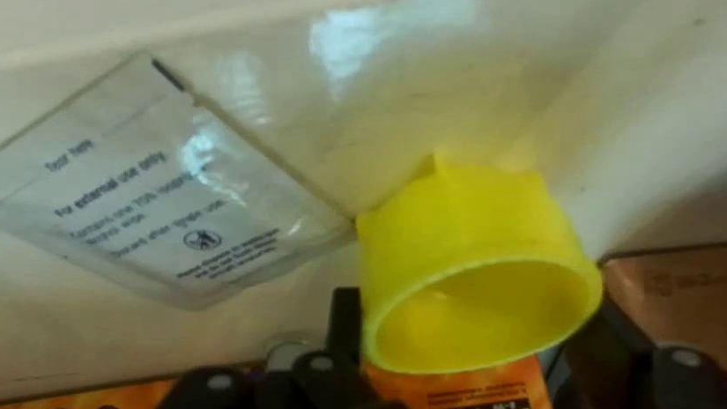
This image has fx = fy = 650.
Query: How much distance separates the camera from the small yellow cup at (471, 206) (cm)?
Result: 13.9 cm
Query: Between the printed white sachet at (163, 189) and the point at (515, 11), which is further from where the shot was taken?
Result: the printed white sachet at (163, 189)
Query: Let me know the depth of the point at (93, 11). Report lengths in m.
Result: 0.118 m
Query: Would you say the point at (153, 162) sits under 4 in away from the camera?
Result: no
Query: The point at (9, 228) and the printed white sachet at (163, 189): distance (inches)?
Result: 1.6 in
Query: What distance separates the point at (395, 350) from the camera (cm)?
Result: 15.7 cm
